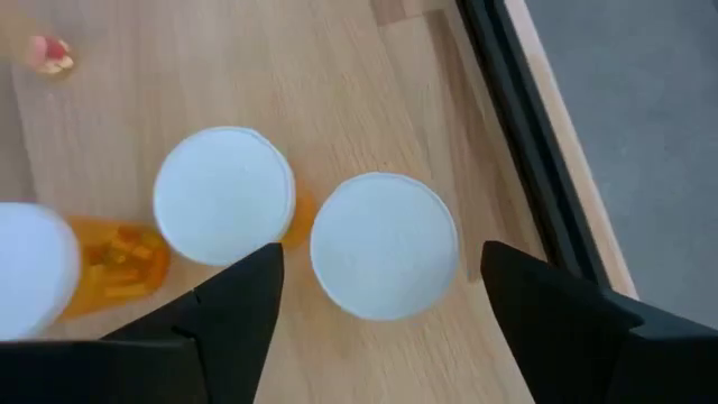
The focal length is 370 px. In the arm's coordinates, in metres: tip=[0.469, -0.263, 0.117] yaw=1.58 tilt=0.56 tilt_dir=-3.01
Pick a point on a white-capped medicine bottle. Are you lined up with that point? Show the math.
White-capped medicine bottle: at (383, 258)
Where the gripper would land: (392, 261)
Offset right in the picture ≈ -0.002 m
Offset up in the picture ≈ 0.001 m
Picture right, in the arm's axes = (cos(yaw), sin(yaw)) = (cos(1.58), sin(1.58)) = (-0.009, 1.000)
Picture up, in the arm's axes = (-sin(yaw), cos(yaw)) = (-1.000, -0.009)
Move = offset right × picture right + offset up × picture up = -0.002 × (-0.009, 1.000) + 0.001 × (-1.000, -0.009) = (-0.001, -0.002) m
New position = tip + move = (0.469, -0.263) + (-0.001, -0.002) = (0.468, -0.265) m
Distance to move = √((-0.001)² + (-0.002)²) = 0.002 m
Lined up (within 0.02 m)? 0.002 < 0.02, so yes
